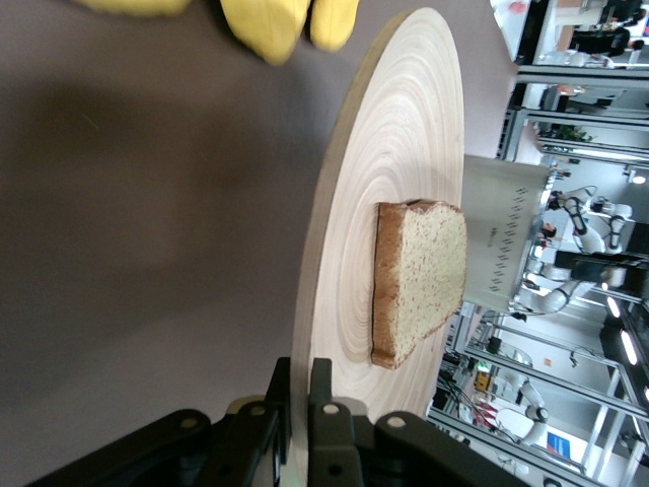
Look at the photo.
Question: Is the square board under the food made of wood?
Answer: The board does look like wood, but it's round rather than square.

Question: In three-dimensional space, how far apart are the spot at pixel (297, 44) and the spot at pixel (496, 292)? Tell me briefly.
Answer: Close to 19.7 in.

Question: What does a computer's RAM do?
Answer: It temporarily holds the data and programs the computer is using so the processor can reach them quickly.

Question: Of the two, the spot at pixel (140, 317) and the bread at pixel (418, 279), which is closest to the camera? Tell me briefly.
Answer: The spot at pixel (140, 317) is closer to the camera.

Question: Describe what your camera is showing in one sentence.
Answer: A black gripper is at the edge of a round wooden board with a slice of bread on it, on a brownish-grey table with yellow objects at the top and a lab with white robot arms on the right.

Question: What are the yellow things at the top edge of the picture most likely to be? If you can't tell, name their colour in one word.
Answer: Yellow

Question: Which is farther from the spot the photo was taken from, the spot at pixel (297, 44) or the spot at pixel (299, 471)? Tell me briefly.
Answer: I think the spot at pixel (297, 44).

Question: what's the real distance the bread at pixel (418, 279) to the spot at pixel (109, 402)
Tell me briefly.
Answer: roughly 7.6 in

